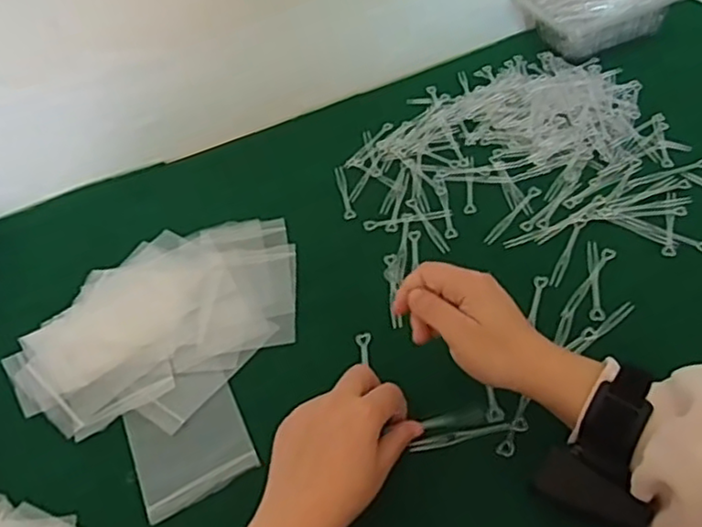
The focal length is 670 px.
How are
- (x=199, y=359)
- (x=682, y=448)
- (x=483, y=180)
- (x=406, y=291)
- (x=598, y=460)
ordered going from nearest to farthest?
(x=682, y=448)
(x=598, y=460)
(x=406, y=291)
(x=199, y=359)
(x=483, y=180)

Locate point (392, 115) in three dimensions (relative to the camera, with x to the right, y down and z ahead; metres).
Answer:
(0.050, -0.172, 0.773)

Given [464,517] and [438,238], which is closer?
[464,517]

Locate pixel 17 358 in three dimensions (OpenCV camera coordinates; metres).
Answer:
(-0.275, 0.079, 0.619)

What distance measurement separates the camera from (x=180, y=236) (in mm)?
687

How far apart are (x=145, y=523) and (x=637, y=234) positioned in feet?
1.490

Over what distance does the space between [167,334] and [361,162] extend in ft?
0.875

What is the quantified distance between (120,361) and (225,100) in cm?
35.8

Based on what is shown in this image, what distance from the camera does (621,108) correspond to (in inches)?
26.99

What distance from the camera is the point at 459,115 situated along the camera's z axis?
743 millimetres

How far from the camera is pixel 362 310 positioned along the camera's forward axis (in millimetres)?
585

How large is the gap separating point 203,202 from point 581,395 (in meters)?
0.436

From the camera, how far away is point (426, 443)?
485mm

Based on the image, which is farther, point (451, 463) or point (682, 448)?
point (451, 463)

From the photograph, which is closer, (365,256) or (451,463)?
(451,463)

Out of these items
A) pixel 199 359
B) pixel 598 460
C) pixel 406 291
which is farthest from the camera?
pixel 199 359

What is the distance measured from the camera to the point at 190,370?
0.577 meters

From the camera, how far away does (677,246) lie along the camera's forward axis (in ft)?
1.828

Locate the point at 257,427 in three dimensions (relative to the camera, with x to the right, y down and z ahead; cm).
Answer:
(-6.7, 12.4, 53.2)

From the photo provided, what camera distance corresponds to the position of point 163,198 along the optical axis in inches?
28.14

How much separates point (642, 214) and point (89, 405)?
49.8cm

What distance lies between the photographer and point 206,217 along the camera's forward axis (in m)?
0.697

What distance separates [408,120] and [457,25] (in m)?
0.161
